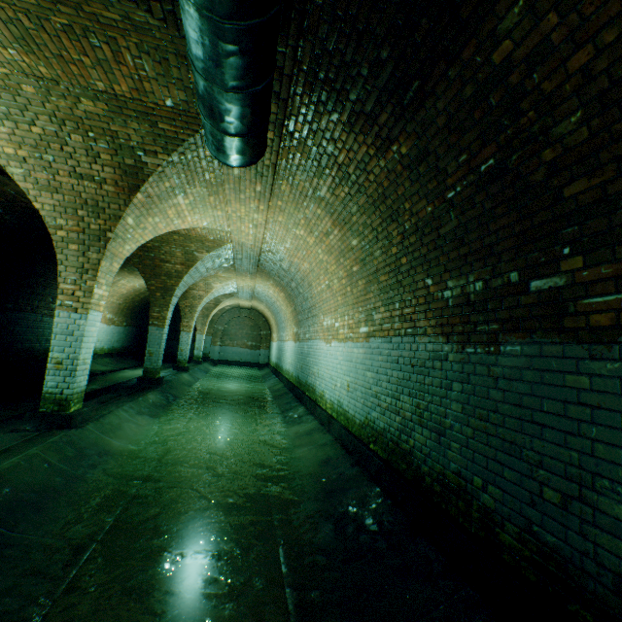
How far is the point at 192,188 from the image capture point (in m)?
5.48

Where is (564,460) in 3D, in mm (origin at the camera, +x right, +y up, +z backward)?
(1575, -928, -1935)

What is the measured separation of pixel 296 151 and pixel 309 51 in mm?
1465

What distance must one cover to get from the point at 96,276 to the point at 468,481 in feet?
19.1

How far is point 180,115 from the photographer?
12.9ft

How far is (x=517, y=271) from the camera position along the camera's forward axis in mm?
2379

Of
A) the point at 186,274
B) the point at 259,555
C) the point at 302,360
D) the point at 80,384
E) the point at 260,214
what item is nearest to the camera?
the point at 259,555

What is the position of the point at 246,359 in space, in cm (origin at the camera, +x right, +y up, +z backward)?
(-521, -388, -2509)

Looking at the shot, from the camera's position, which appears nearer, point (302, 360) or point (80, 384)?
point (80, 384)

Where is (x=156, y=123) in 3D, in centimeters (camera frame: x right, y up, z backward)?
(-201, 244, -405)

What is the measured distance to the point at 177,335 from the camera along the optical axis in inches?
952

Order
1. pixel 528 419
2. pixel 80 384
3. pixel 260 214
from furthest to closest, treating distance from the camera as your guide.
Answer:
pixel 260 214 → pixel 80 384 → pixel 528 419

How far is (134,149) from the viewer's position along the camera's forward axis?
14.3 feet

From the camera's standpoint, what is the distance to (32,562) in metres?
2.53

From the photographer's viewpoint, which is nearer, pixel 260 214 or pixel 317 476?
pixel 317 476

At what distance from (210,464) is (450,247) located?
4.95m

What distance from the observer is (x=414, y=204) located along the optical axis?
348 cm

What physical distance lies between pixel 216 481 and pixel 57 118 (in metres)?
5.39

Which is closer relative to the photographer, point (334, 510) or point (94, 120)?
point (334, 510)

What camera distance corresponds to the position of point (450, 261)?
10.3 feet

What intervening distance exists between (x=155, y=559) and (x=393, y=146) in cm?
469

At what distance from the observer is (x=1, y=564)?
2441mm

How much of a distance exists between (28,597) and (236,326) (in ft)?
76.5
